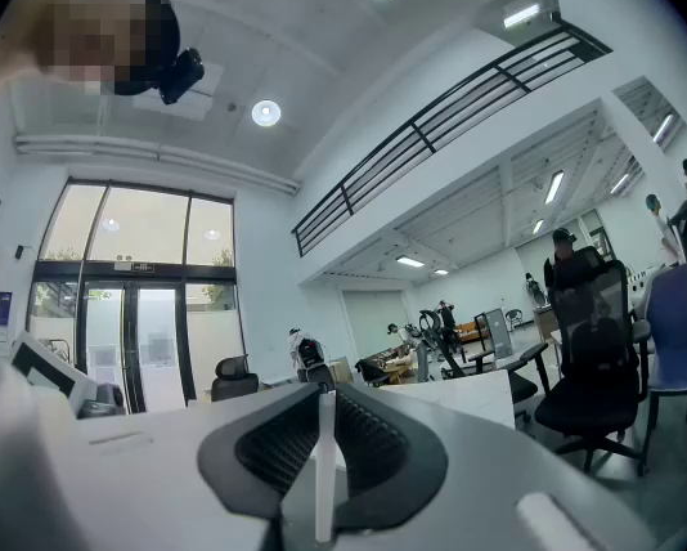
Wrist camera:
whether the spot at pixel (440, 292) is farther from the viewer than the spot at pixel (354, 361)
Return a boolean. true
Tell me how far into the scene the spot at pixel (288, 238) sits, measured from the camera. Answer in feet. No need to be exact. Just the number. 14
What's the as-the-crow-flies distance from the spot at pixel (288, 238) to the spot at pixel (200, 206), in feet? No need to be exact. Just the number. 7
